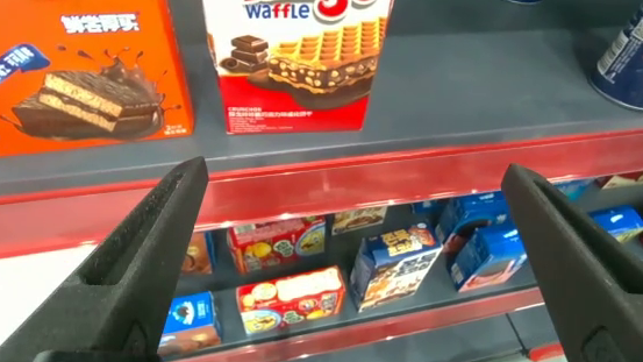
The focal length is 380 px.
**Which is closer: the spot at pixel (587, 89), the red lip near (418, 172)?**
It's the red lip near (418, 172).

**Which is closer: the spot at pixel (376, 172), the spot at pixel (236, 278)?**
It's the spot at pixel (376, 172).

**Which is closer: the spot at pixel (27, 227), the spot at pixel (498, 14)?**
It's the spot at pixel (27, 227).

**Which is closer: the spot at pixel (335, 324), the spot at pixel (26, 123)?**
It's the spot at pixel (26, 123).

